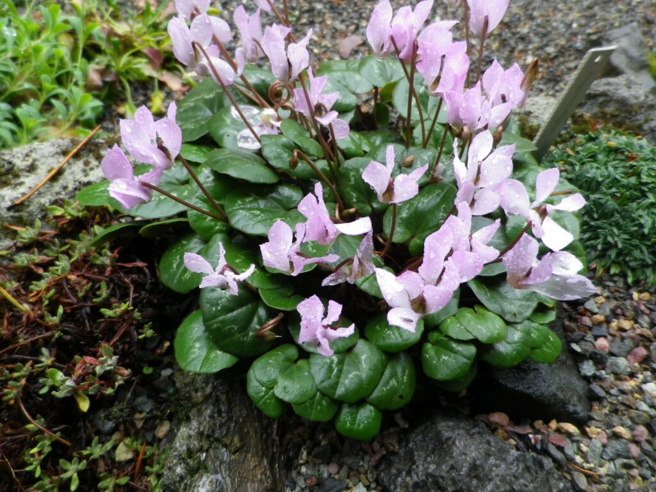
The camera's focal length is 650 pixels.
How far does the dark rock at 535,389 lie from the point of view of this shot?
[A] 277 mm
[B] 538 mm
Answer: [A]
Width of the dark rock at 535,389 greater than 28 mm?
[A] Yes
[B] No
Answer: [A]
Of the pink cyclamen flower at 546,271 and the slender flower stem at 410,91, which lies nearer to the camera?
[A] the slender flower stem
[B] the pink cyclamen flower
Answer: [B]
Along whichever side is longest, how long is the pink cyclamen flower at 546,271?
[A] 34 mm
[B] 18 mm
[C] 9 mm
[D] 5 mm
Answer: [A]
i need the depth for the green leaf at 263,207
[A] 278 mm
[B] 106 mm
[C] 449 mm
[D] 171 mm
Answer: [A]
